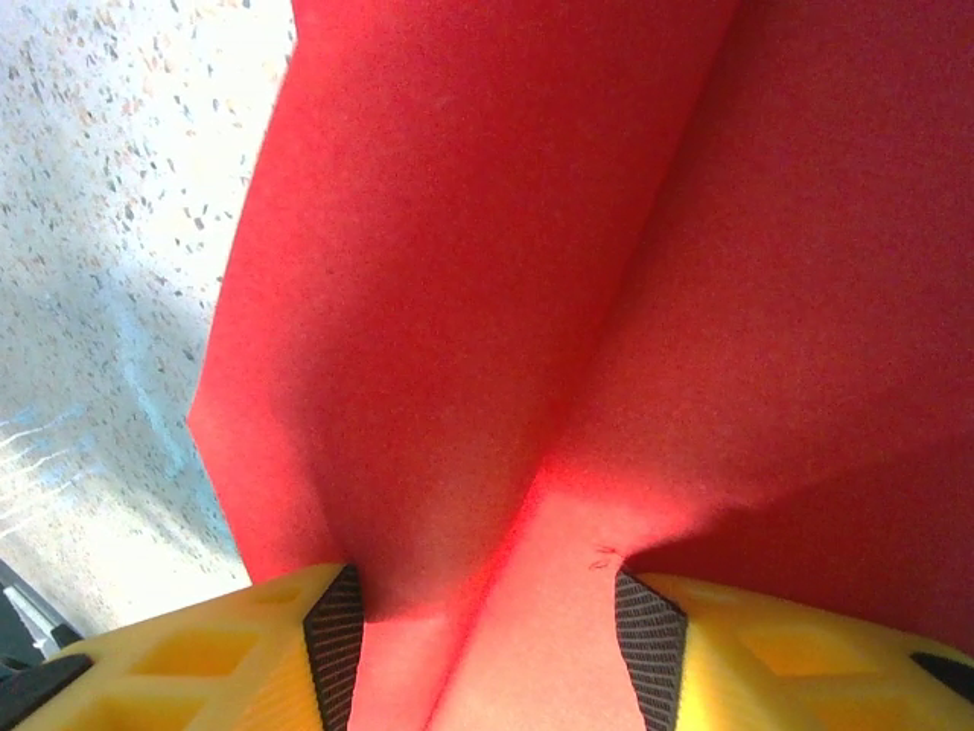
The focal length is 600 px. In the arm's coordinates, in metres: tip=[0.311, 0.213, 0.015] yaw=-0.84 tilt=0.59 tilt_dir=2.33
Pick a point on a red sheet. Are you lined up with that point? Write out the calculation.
Red sheet: at (766, 430)
Going straight down, the gripper lands at: (511, 577)
Gap right in the image: about 0.031 m
Gap up in the image: about 0.038 m
Image right, in the arm's axes = (cos(yaw), sin(yaw)) = (cos(-0.84), sin(-0.84)) = (0.667, -0.745)
Image up, in the arm's axes = (-sin(yaw), cos(yaw)) = (0.745, 0.667)
Move = gap right * image right + gap up * image up = 0.031 * (0.667, -0.745) + 0.038 * (0.745, 0.667) = (0.049, 0.002) m
Goal = tip + move = (0.311, 0.213) + (0.049, 0.002) = (0.360, 0.215) m
Length of the move = sqrt(0.049^2 + 0.002^2) = 0.049 m
Lined up (within 0.02 m)? 0.049 >= 0.02, so no
